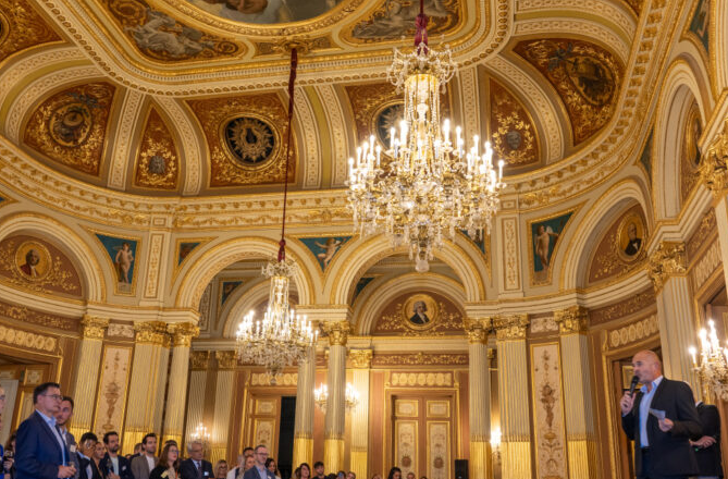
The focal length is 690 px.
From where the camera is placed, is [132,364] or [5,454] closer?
[5,454]

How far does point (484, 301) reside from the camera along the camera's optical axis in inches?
550

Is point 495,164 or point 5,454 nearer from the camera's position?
point 5,454

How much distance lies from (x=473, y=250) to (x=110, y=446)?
8949 mm

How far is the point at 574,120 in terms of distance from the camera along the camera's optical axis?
13492mm

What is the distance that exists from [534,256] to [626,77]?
3976mm

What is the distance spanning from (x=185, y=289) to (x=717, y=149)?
10.7 m

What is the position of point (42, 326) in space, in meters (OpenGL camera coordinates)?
(-6.60, -1.78, -13.74)

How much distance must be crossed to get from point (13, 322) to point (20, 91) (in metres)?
4.54

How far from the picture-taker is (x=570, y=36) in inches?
471

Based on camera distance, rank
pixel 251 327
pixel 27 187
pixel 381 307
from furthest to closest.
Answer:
pixel 381 307 > pixel 27 187 > pixel 251 327

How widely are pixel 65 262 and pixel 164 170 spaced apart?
118 inches

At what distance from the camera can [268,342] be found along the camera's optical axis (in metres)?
11.0

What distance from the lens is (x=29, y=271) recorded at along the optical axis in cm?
1378

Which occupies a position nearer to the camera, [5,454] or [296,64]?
[5,454]

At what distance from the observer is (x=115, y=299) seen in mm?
14546

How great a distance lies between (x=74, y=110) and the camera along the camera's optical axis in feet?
46.6

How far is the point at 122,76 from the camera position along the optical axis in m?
13.5

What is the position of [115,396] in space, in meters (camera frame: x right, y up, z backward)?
(-5.10, -3.23, -13.80)

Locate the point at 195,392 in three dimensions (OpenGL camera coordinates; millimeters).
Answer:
(-4465, -4041, -17888)

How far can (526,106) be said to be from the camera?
1374cm

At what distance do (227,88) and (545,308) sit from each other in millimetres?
7590

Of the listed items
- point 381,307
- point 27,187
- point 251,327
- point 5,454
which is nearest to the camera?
point 5,454
